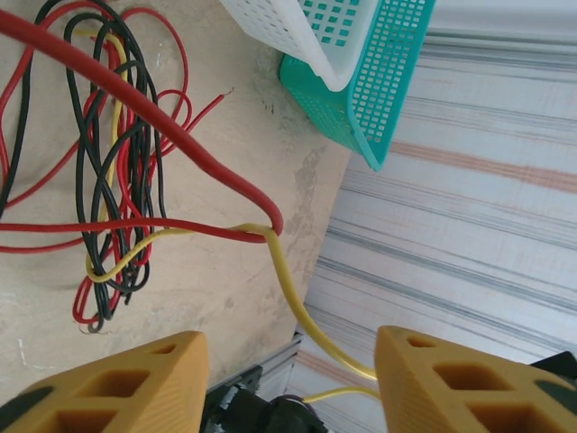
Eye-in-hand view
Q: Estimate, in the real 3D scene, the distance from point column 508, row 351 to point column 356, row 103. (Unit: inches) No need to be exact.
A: 22 inches.
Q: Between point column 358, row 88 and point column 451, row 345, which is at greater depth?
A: Point column 358, row 88.
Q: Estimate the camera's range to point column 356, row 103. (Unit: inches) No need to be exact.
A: 23 inches.
